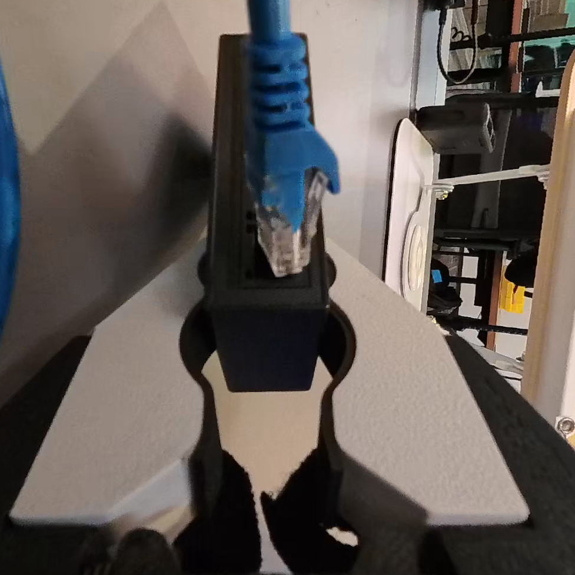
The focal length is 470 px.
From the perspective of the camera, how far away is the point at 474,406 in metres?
0.08

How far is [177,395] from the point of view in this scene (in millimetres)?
80

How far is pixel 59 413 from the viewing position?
0.251 feet

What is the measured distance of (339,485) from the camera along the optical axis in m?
0.07

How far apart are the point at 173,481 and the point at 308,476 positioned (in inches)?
7.98

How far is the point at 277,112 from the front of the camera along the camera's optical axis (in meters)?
0.07

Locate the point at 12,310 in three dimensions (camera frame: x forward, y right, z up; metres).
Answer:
(0.099, -0.059, -0.005)

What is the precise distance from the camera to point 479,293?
2360 millimetres

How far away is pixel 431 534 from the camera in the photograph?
6.3 cm

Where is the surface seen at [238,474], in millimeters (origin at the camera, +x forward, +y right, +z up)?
(194, -21, -78)

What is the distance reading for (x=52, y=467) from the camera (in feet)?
0.22

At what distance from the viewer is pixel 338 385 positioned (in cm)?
9.0

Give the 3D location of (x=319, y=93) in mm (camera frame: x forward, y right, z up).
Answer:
(234, 14, 95)
